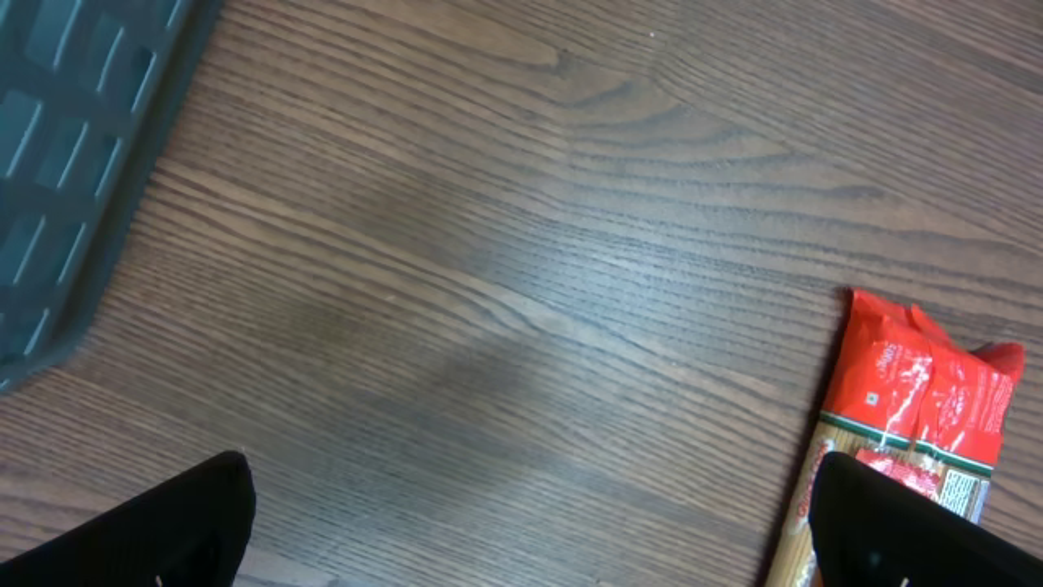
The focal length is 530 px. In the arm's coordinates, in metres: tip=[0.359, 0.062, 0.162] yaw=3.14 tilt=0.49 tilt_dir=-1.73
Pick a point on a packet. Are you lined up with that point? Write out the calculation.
Packet: at (918, 398)
Where the gripper would land: (492, 371)
Error right in the image ≈ 0.201 m
Error up in the image ≈ -0.010 m
Image right, in the arm's axes = (cos(yaw), sin(yaw)) = (cos(3.14), sin(3.14)) = (-1.000, 0.002)
Image up, in the arm's axes = (-sin(yaw), cos(yaw)) = (-0.002, -1.000)
Move = error right × image right + error up × image up = 0.201 × (-1.000, 0.002) + (-0.010) × (-0.002, -1.000) = (-0.201, 0.010) m
New position = tip + move = (0.359, 0.062) + (-0.201, 0.010) = (0.158, 0.072) m
Distance to move = √((-0.201)² + 0.010²) = 0.201 m
Lined up (within 0.02 m)? 0.201 ≥ 0.02, so no
